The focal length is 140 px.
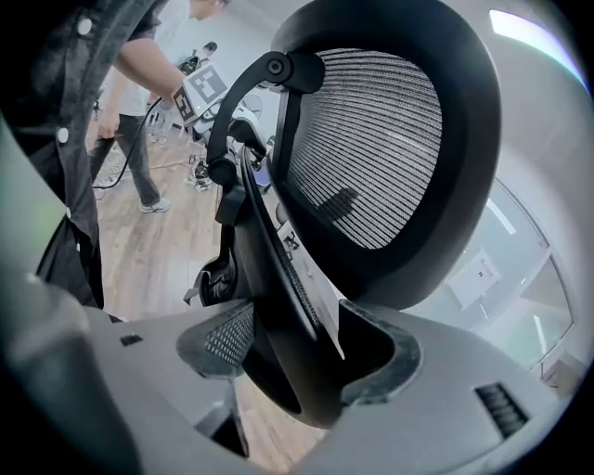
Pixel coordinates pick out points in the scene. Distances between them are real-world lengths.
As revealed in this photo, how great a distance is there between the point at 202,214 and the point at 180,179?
59.5cm

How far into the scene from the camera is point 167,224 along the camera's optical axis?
907mm

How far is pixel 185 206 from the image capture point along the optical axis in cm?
112.8

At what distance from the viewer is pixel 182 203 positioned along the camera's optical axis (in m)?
1.125

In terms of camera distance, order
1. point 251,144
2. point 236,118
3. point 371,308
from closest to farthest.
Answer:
1. point 371,308
2. point 236,118
3. point 251,144

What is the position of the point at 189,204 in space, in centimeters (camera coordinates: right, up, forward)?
(-108.5, 31.6, 118.2)

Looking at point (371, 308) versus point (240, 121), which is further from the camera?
point (240, 121)

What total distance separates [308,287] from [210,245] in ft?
4.141

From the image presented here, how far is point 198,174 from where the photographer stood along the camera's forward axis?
53.78 inches

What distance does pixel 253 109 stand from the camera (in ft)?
6.739

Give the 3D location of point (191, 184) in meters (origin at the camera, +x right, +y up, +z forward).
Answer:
(-1.236, 0.603, 1.342)

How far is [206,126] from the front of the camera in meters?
0.186

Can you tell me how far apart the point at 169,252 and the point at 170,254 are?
1.7 cm

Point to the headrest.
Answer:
(380, 140)

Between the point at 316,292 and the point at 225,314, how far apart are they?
1.852 metres

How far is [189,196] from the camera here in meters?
1.238

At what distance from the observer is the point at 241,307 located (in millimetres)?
88

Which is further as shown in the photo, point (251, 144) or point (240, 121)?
point (251, 144)
